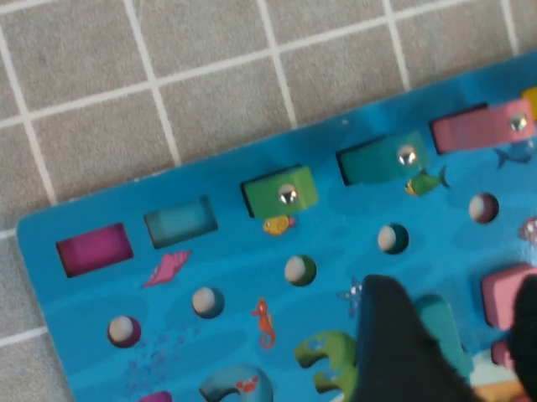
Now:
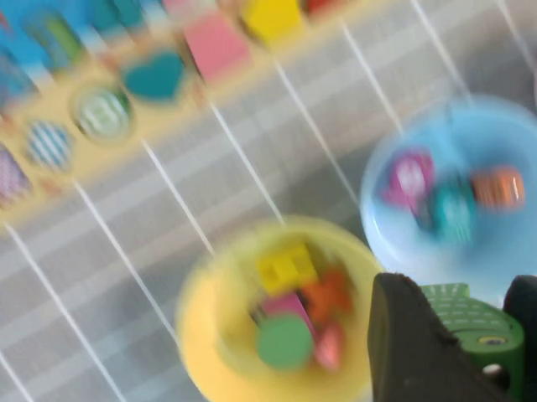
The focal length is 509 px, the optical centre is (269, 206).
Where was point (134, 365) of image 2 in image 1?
out of view
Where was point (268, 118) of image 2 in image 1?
out of view
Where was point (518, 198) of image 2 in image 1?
out of view
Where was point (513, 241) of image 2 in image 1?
out of view
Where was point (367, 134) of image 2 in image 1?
out of view
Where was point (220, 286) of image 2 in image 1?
out of view
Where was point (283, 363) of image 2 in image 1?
out of view
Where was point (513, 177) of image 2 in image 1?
out of view
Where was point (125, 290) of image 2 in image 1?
out of view
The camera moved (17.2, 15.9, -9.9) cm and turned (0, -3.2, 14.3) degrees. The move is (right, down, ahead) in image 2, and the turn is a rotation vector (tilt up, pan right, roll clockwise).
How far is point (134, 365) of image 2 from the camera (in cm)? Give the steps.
Match in image 1: out of view, so can't triangulate
Depth by eye ~ 32.1 cm
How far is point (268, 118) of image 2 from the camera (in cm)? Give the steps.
Match in image 1: out of view, so can't triangulate
Depth by eye ~ 32.3 cm
